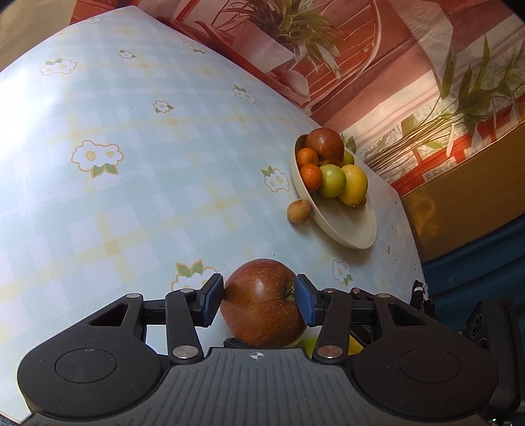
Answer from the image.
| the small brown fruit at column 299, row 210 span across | 28 mm |
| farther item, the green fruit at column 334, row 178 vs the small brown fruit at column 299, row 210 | the green fruit |
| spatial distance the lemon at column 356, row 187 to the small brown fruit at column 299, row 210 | 126 mm |
